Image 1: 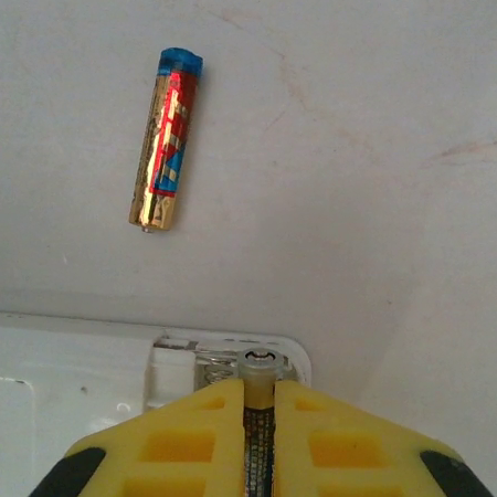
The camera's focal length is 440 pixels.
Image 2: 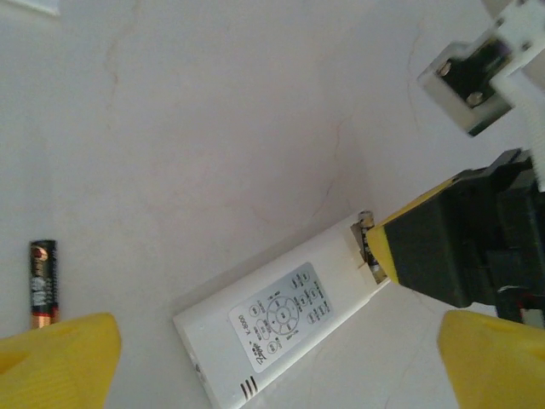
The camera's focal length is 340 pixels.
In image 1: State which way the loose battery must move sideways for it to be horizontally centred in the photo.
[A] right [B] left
A
